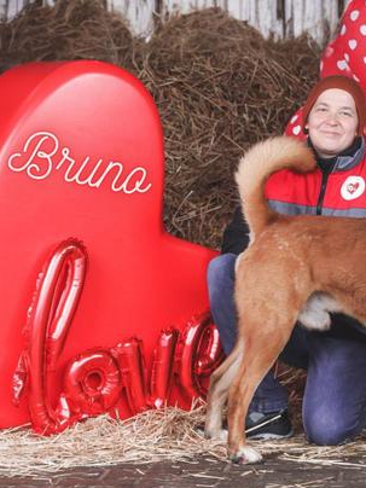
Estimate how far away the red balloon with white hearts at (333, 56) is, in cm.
528.9
